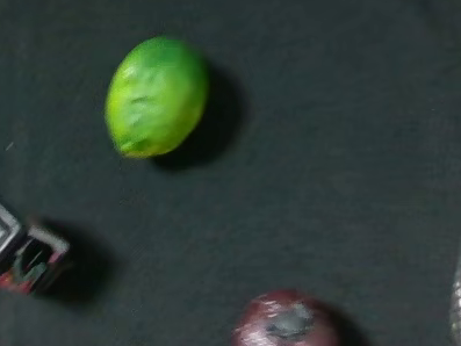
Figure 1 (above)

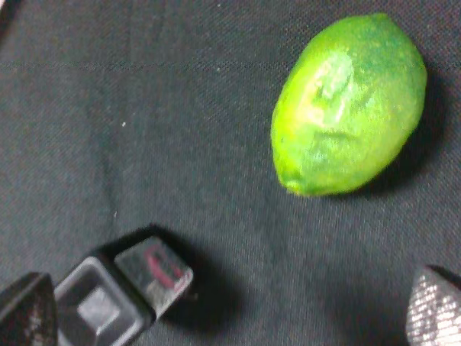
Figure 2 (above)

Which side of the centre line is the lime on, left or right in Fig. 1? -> left
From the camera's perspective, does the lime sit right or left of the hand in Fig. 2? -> right
